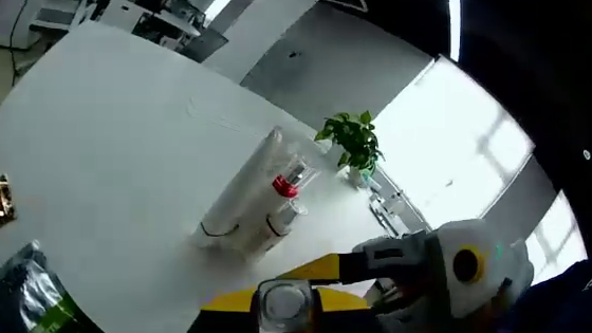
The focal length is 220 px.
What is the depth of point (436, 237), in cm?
14.4
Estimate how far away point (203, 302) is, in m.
0.215
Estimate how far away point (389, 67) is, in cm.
243.9
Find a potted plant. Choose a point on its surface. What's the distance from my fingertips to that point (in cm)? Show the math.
Where the fingertips would meet: pixel (281, 274), depth: about 12.4 cm
Potted plant: pixel (349, 130), depth: about 112.4 cm
Ahead = object depth - fingertip depth = 112.4 - 12.4 = 100.0 cm
Right of the fingertips: about 33.7 cm
Down from the fingertips: about -35.8 cm
Total distance = sqrt(ahead^2 + right^2 + down^2) = sqrt(100.0^2 + 33.7^2 + (-35.8)^2) = 111.4 cm
